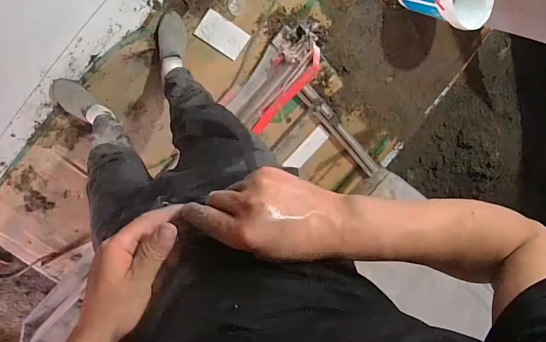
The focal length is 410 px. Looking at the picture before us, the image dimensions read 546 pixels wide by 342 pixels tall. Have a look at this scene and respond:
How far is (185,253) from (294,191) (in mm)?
127

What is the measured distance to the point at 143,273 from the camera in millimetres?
377

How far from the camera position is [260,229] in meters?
0.36

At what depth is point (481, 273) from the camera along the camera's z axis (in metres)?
0.40

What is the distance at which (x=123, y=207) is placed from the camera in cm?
68.5

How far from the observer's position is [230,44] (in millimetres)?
1491

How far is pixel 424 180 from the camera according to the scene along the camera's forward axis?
2.46 meters

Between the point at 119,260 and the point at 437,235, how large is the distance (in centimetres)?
32.0

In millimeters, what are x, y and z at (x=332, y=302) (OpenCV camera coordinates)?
(57, 115, 352)

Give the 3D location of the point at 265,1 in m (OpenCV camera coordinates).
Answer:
(-0.005, -0.655, 1.503)

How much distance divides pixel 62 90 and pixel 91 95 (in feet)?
0.37

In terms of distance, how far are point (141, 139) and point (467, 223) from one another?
4.524 ft

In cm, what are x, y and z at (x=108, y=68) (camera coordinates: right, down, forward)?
(-58.7, -37.7, 137.1)

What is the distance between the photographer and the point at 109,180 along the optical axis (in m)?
0.81

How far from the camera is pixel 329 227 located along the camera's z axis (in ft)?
1.24

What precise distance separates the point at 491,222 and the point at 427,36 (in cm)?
192.8

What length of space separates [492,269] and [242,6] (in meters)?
1.33

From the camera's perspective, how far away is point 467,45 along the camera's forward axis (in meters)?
2.25
